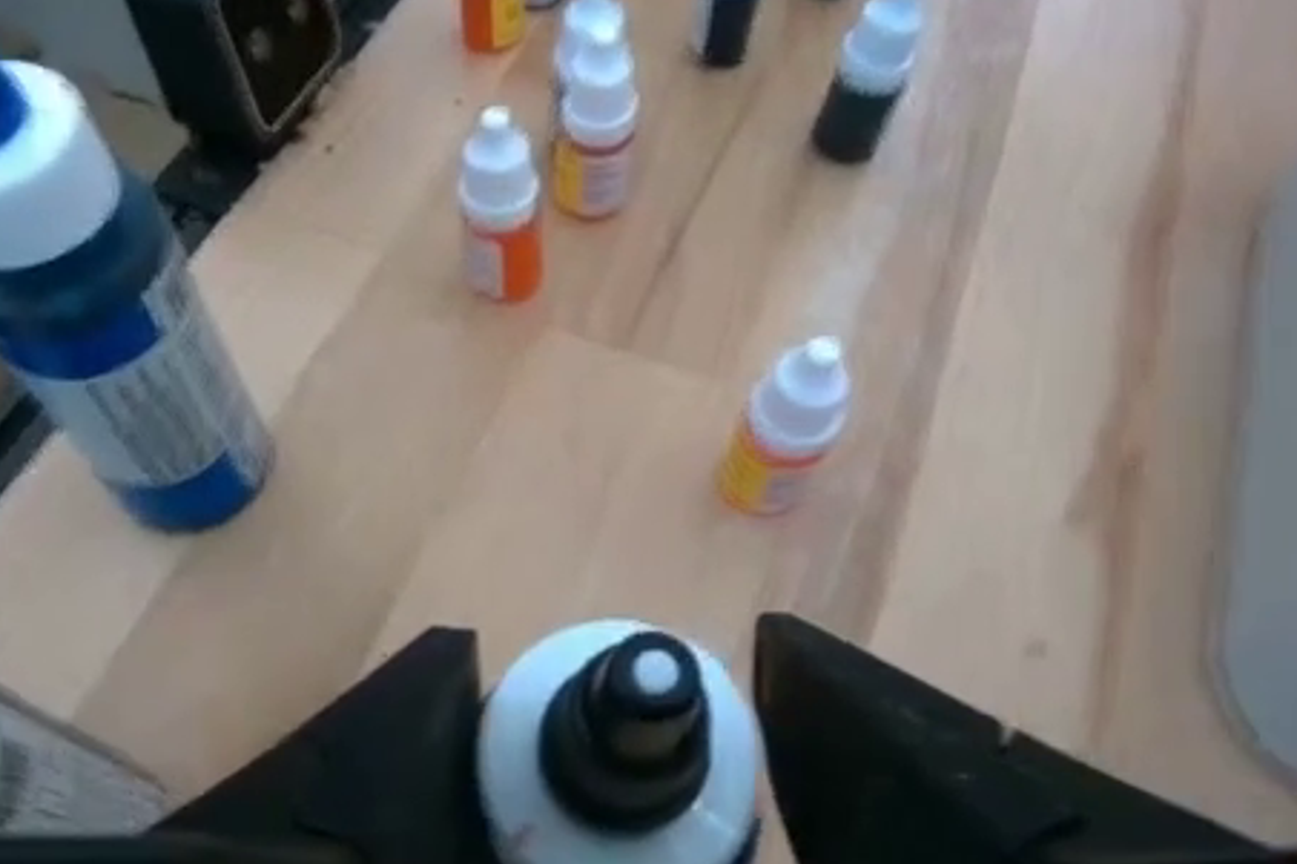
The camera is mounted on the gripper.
Input: Actual length of the white-capped bottle at (503,236), please.
1. 4.6 centimetres 2. 9.0 centimetres
Output: 1
Input: Depth reading at the white-capped bottle at (503,236)?
1. 11.3 centimetres 2. 21.5 centimetres 3. 41.0 centimetres
Output: 2
Input: I'm curious how wide the white-capped bottle at (503,236) is.
1. 3.0 centimetres 2. 1.7 centimetres
Output: 2
